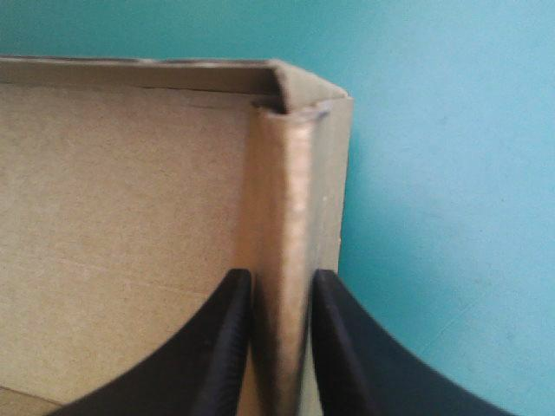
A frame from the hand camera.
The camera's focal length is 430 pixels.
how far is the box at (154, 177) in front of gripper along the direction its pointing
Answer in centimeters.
9.2 centimeters

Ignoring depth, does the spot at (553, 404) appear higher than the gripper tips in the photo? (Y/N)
N

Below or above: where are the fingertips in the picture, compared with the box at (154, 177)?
below

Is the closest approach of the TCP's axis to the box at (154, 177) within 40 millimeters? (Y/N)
N

